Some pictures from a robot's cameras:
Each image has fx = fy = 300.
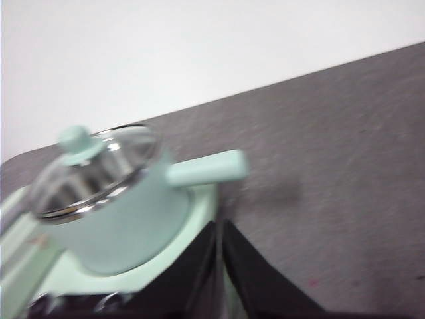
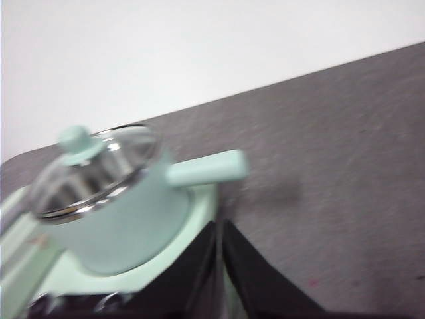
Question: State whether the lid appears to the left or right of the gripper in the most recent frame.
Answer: Left

